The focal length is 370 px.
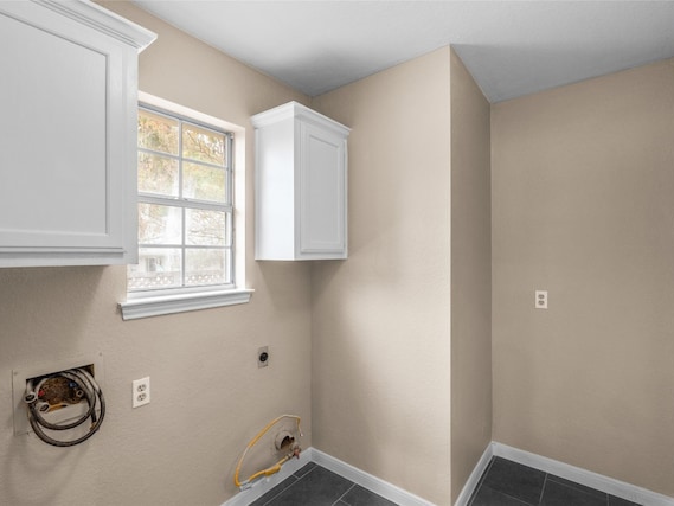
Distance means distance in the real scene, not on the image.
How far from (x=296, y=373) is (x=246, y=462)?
557mm

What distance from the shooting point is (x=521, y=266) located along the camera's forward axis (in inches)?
94.9

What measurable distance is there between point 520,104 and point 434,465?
2.28 meters

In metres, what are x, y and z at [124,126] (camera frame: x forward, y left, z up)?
(1.29, 0.72, 0.43)

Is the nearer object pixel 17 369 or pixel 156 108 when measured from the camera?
pixel 17 369

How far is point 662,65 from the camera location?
197 centimetres

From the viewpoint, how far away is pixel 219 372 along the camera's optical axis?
1.93 metres

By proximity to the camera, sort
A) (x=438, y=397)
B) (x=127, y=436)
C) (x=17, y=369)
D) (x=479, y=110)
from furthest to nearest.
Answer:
(x=479, y=110), (x=438, y=397), (x=127, y=436), (x=17, y=369)

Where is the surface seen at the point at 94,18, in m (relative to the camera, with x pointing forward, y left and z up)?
(1.21, 0.78, 0.75)

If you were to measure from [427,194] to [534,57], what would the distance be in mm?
958

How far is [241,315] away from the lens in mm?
2033

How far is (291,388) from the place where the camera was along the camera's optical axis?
2355 millimetres

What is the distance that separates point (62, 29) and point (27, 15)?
0.08 meters

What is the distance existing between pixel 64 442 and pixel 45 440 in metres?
0.08

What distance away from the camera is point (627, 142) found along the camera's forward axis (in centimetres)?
207

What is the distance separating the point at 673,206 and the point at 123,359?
2833mm

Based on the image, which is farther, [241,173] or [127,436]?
[241,173]

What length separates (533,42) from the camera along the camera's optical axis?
1.83 metres

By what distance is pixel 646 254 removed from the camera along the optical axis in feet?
6.60

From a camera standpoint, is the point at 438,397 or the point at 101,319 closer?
the point at 101,319

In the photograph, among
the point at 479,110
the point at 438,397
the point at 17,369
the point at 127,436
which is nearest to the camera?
the point at 17,369

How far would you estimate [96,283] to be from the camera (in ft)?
4.94

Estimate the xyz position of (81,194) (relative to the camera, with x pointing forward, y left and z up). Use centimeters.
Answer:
(119, 80, 18)
